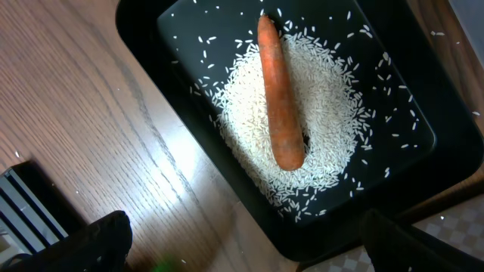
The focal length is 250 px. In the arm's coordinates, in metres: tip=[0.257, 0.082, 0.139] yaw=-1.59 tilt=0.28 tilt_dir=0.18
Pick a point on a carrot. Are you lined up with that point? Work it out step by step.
Carrot: at (284, 128)
Where the gripper would land: (251, 143)
Error right in the image ≈ 0.030 m
Error up in the image ≈ 0.019 m
Image right, in the arm's axes = (cos(yaw), sin(yaw)) = (cos(-1.59), sin(-1.59)) = (-0.019, -1.000)
Image up, in the arm's axes = (-sin(yaw), cos(yaw)) = (1.000, -0.019)
Move = error right · image right + error up · image up = 0.030 · (-0.019, -1.000) + 0.019 · (1.000, -0.019) = (0.018, -0.030) m
New position = tip + move = (0.257, 0.082) + (0.018, -0.030) = (0.275, 0.052) m
Length of the move = √(0.018² + (-0.030)²) = 0.035 m
Lined up (within 0.02 m)? 0.035 ≥ 0.02, so no
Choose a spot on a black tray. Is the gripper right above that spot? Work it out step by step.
Black tray: at (448, 138)
Where the gripper would land: (251, 143)
Error right in the image ≈ 0.174 m
Error up in the image ≈ 0.010 m
Image right, in the arm's axes = (cos(yaw), sin(yaw)) = (cos(-1.59), sin(-1.59)) = (-0.019, -1.000)
Image up, in the arm's axes = (-sin(yaw), cos(yaw)) = (1.000, -0.019)
Move = error right · image right + error up · image up = 0.174 · (-0.019, -1.000) + 0.010 · (1.000, -0.019) = (0.007, -0.174) m
New position = tip + move = (0.257, 0.082) + (0.007, -0.174) = (0.264, -0.092) m
Length of the move = √(0.007² + (-0.174)²) = 0.174 m
Lined up (within 0.02 m)? 0.174 ≥ 0.02, so no
